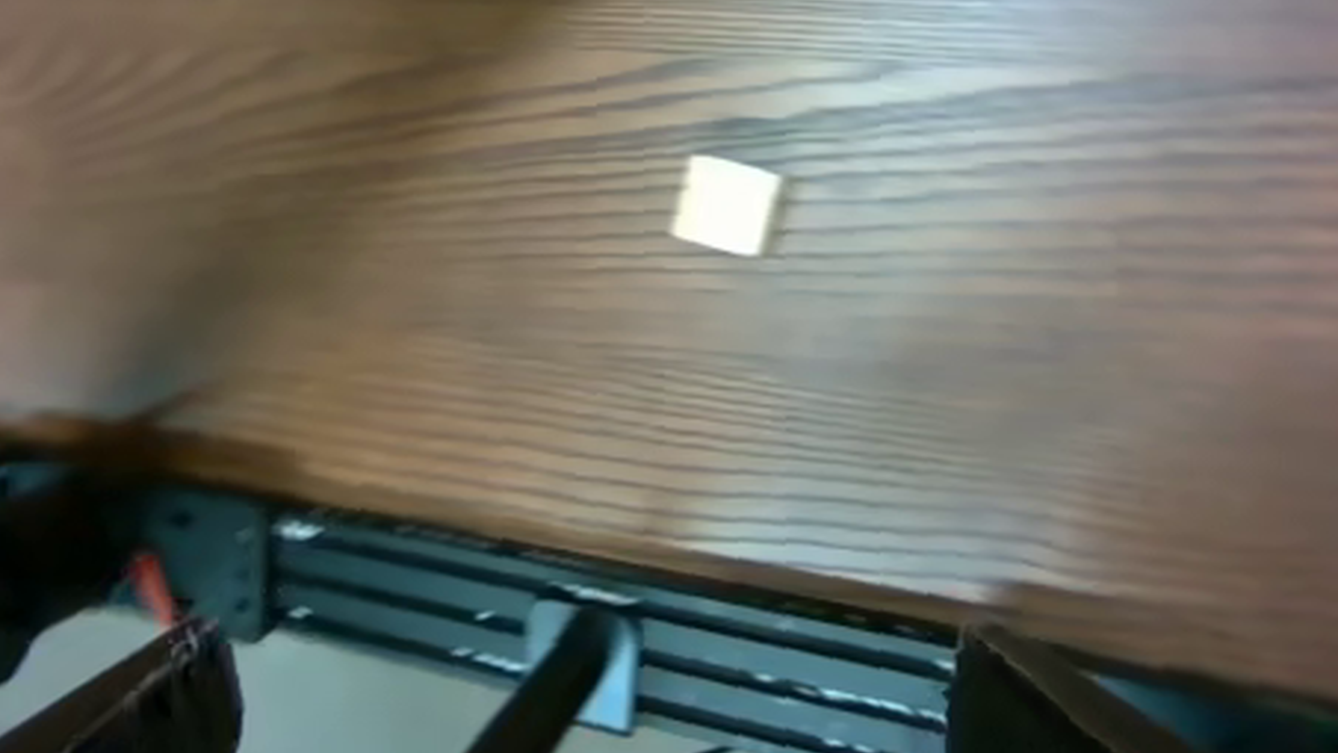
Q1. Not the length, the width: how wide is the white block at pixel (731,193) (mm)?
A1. To grasp the white block at pixel (731,193), the gripper must open about 34 mm.

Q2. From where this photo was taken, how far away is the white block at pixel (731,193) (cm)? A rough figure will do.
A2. From the viewpoint of this photo, the white block at pixel (731,193) is 34 cm away.

